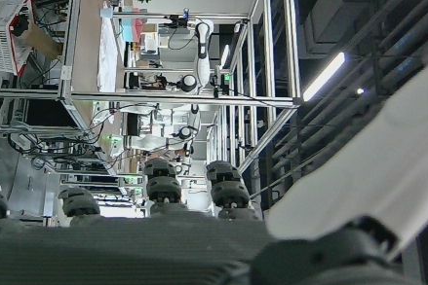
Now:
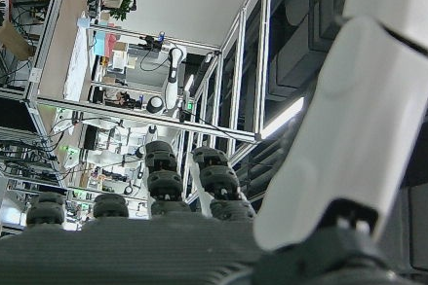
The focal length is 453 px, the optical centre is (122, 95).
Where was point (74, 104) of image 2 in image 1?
[108, 95]
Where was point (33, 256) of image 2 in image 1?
on the gripper
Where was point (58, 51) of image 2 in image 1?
[86, 45]
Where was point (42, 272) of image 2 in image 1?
on the gripper
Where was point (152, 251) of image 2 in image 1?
on the gripper
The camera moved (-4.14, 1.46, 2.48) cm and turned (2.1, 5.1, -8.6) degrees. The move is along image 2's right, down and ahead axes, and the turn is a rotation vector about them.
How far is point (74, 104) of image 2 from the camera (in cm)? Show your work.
Match in image 1: (108, 95)
Lens distortion: small
Corrected for the turn = (108, 95) rotated by (-2.1, -5.1, 8.6) degrees = (66, 106)
Shift in x = 66 − 74 = -8 px, too small to triangulate
Depth ≈ 230.6 cm
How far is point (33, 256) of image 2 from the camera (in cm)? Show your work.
Match in image 1: it moves with the camera, so can't triangulate
Depth ≈ 11.1 cm
